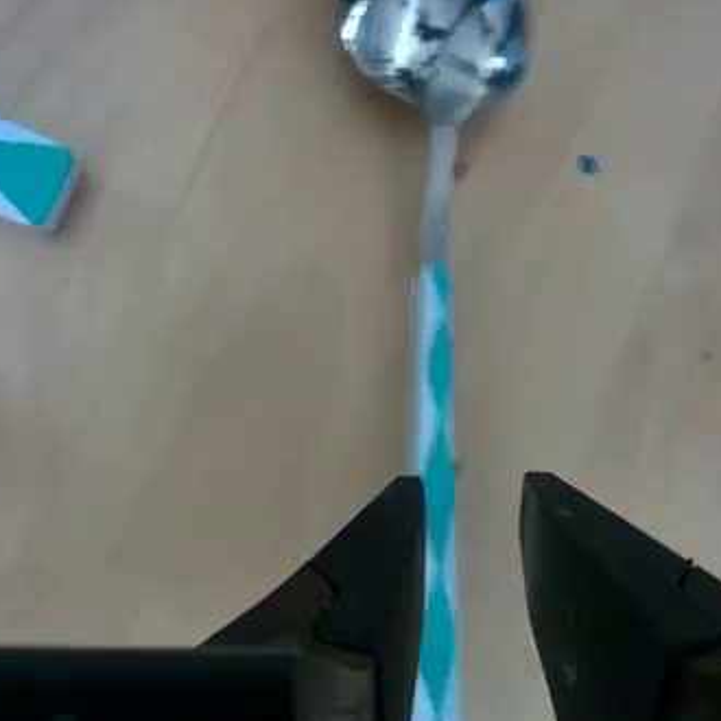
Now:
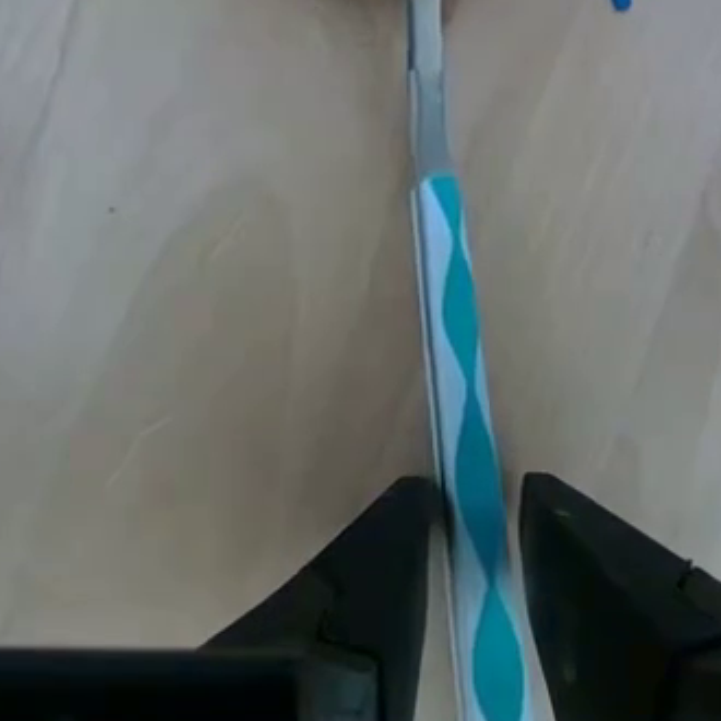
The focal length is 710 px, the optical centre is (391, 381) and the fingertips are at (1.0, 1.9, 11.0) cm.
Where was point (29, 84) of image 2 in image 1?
[171, 183]
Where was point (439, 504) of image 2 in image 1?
[420, 507]
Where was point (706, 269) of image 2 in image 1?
[641, 362]
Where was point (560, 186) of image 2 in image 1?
[537, 290]
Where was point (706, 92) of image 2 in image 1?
[648, 235]
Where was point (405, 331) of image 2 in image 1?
[403, 376]
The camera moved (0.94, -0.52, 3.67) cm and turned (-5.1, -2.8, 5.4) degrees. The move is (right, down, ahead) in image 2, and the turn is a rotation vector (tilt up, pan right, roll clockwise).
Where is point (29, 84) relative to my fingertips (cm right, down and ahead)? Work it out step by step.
In image 1: (171, 183)
Lens distortion: small
Corrected for the turn = (171, 183) rotated by (5.1, 2.8, -5.4) degrees = (182, 137)
Disparity in x = 182 - 29 = 153 px
Pixels from centre = 182 - 391 = -209 px
Depth = (focal length · move right - pixels from centre · move ahead) / disparity = (710 · 0.94 - (-209) · 3.67) / 153 = (667.4 - (-767.03)) / 153 = 1434.43 / 153 = 9.4 cm
Right of the camera = (x - centre x) · depth / focal length = (29 - 391) · 9.4 / 710 = -4.8 cm
Down from the camera = (y - centre y) · depth / focal length = (84 - 381) · 9.4 / 710 = -3.9 cm
From the fingertips = (right, down, depth) - fingertips = (-4.8, -3.9, 9.4) - (1.0, 1.9, 11.0) = (-5.8, -5.8, -1.6) cm
If I closed now, would that point be between the fingertips? no
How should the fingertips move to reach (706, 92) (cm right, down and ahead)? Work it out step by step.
In image 1: (648, 235)
Lens distortion: small
Corrected for the turn = (648, 235) rotated by (5.1, 2.8, -5.4) degrees = (676, 138)
Disparity in y = 138 - 92 = 46 px
Pixels from centre = 138 - 381 = -243 px
Depth = (focal length · move down - pixels from centre · move ahead) / disparity = (710 · (-0.52) - (-243) · 3.67) / 46 = (-369.2 - (-891.81)) / 46 = 522.61 / 46 = 11.4 cm
Right of the camera = (x - centre x) · depth / focal length = (706 - 391) · 11.4 / 710 = 5.1 cm
Down from the camera = (y - centre y) · depth / focal length = (92 - 381) · 11.4 / 710 = -4.6 cm
From the fingertips = (right, down, depth) - fingertips = (5.1, -4.6, 11.4) - (1.0, 1.9, 11.0) = (4.1, -6.5, 0.4) cm
If I closed now, would that point be between the fingertips? no
